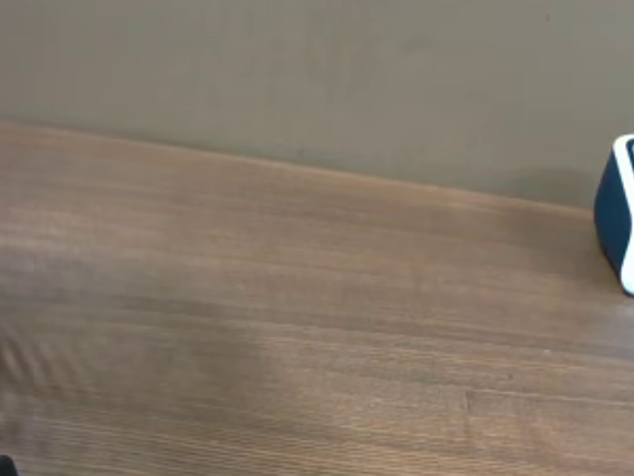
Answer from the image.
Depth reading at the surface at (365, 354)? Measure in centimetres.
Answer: 40.2
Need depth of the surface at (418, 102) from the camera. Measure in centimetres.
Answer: 61.1
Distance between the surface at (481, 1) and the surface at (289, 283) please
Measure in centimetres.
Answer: 29.6
